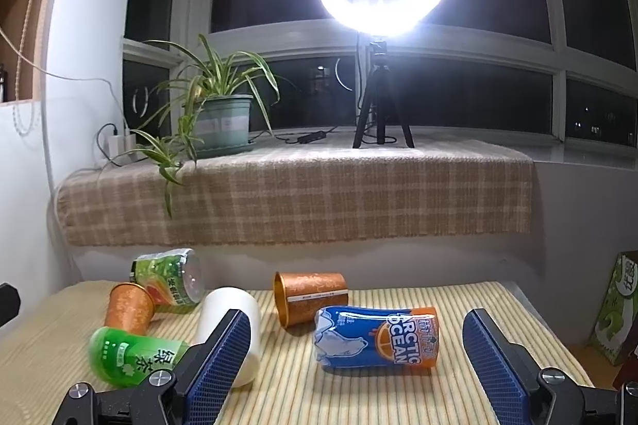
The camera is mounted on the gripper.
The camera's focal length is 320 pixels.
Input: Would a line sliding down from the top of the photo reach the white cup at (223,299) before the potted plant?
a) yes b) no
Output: b
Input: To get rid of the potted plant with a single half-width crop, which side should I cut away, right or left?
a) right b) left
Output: b
